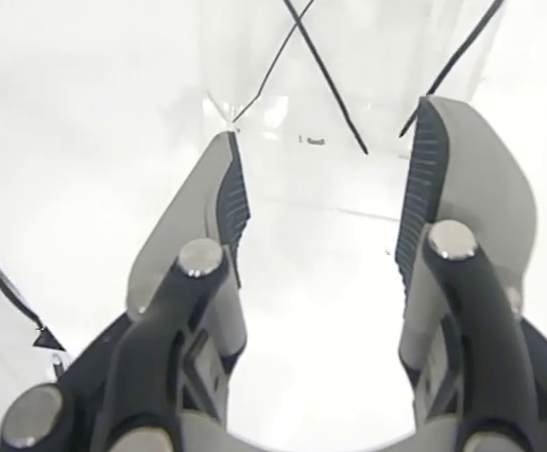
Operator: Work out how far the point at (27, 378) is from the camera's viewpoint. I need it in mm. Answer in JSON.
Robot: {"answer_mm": 1769}
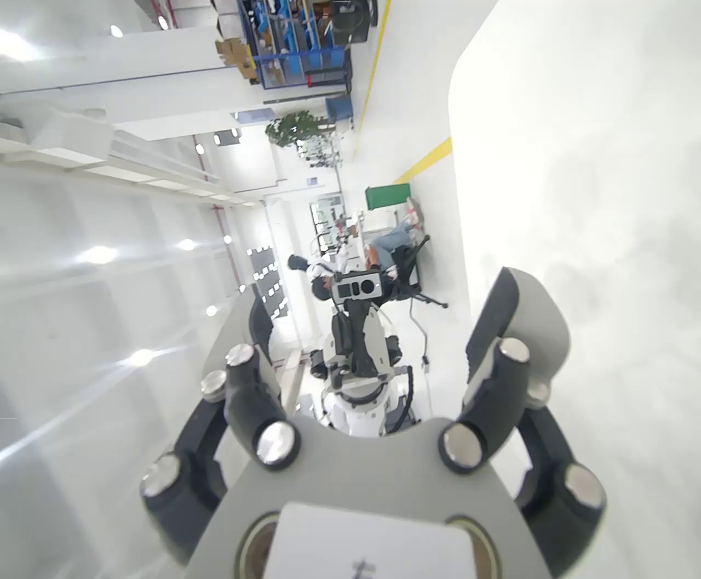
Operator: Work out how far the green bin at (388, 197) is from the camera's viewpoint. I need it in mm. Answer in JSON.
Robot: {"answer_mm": 2597}
